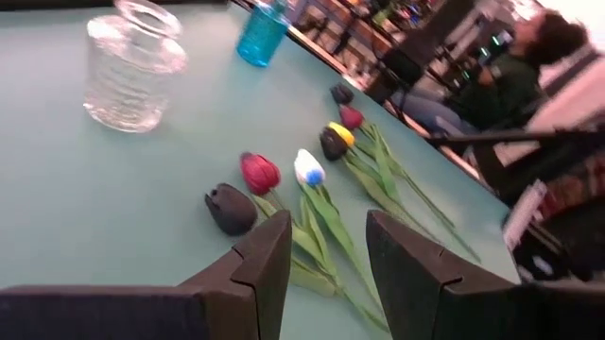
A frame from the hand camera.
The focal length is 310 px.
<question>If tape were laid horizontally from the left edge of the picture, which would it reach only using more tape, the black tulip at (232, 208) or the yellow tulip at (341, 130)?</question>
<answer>The yellow tulip</answer>
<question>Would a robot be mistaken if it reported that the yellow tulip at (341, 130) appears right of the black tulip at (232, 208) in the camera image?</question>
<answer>No</answer>
